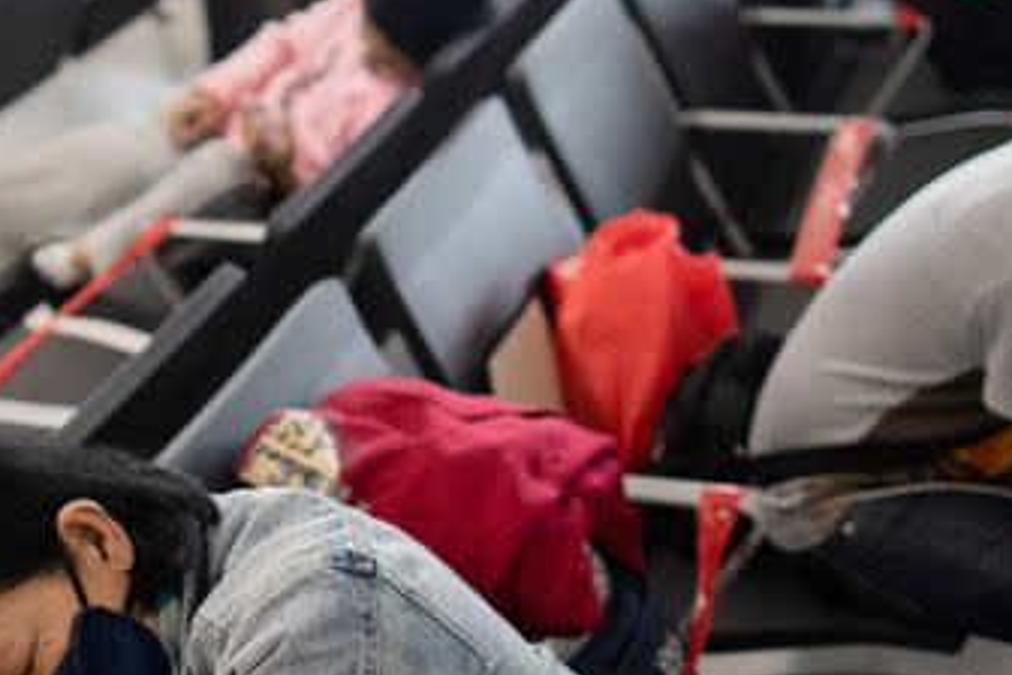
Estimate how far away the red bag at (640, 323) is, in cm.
240.8
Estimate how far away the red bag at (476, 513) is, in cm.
179.5
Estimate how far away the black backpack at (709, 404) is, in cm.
237.9
